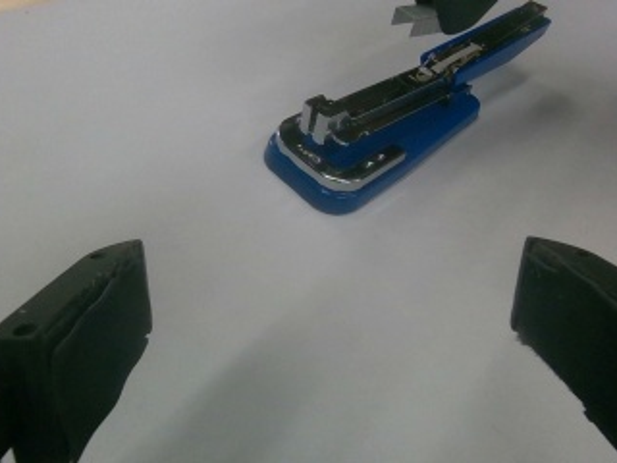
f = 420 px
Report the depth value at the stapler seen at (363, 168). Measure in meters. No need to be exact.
0.20 meters

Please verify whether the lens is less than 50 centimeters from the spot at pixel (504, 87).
yes

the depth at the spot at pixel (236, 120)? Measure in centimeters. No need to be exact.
23 centimeters

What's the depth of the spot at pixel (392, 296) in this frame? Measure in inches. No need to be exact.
7 inches

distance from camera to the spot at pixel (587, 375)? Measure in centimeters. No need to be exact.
7 centimeters

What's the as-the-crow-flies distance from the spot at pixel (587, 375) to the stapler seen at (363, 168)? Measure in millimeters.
137 millimeters

